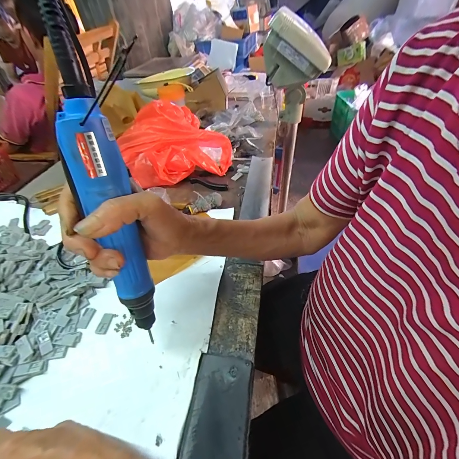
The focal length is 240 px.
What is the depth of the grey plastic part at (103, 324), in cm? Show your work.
Edge pixels: (110, 313), (99, 334)
Real span ≈ 3.2 cm
Span in the image = √((110 − 99)² + (334 − 313)²) = 24 px
Distance = focal length × real span / span in the image = 240 × 3.2 / 24 = 32.0 cm
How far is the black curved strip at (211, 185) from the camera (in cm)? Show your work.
Edge pixels: (189, 180), (228, 189)
Real span ≈ 8.7 cm
Span in the image = √((228 − 189)² + (189 − 180)²) = 40 px
Distance = focal length × real span / span in the image = 240 × 8.7 / 40 = 52.2 cm
